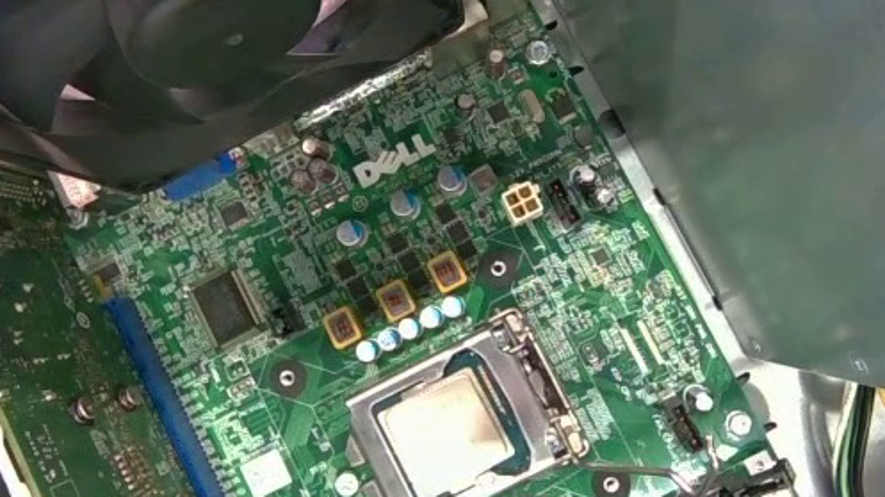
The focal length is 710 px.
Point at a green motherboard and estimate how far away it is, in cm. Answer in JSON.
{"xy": [422, 321], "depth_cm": 21.7}
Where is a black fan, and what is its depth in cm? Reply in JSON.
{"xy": [202, 13], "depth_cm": 11.9}
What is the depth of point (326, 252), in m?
0.226
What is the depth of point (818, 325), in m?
0.163
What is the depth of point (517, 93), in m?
0.228
